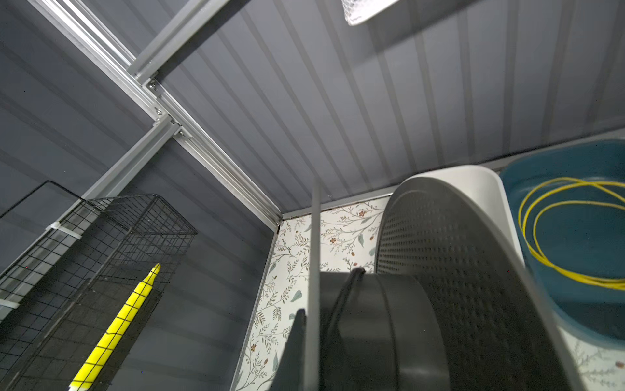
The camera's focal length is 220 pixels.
the spot at pixel x=225, y=77 vs the spot at pixel x=528, y=35 nearer: the spot at pixel x=528, y=35
measured depth of the spot at pixel x=396, y=175: 54 centimetres
camera depth of the spot at pixel x=131, y=82: 43 centimetres
the spot at pixel x=290, y=192 range from camera: 65 centimetres
